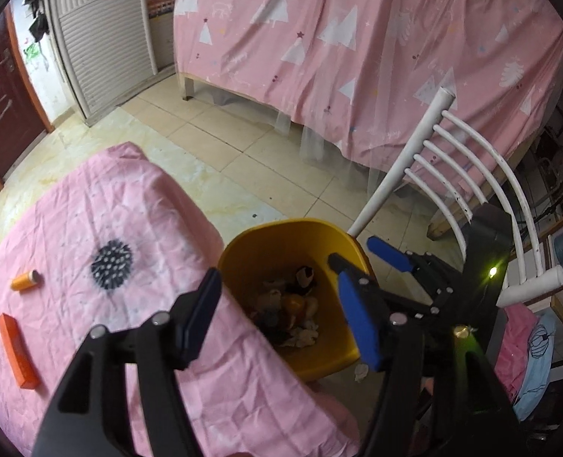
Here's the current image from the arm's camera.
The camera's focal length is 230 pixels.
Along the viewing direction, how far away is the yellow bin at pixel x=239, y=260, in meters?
0.346 meters
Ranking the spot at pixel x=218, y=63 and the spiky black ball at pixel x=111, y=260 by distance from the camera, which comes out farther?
the spot at pixel x=218, y=63
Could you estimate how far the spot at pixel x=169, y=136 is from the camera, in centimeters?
126.4 centimeters
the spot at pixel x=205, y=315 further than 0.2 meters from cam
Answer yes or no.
no
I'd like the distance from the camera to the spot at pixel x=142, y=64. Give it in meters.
1.317 meters
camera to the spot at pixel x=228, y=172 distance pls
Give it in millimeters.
1175 millimeters
